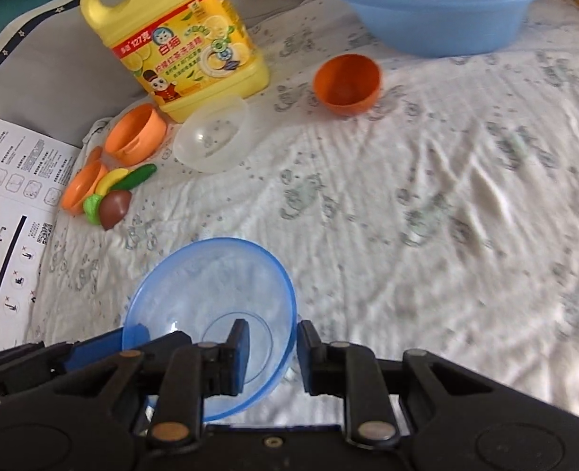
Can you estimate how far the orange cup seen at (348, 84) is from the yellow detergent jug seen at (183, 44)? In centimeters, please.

18.6 centimeters

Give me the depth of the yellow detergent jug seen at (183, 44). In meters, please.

0.337 meters

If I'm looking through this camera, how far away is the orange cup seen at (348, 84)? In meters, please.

0.326 meters

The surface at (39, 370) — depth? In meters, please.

0.143 meters

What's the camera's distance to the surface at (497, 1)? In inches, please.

8.0 inches

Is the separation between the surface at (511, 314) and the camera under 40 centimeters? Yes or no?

yes

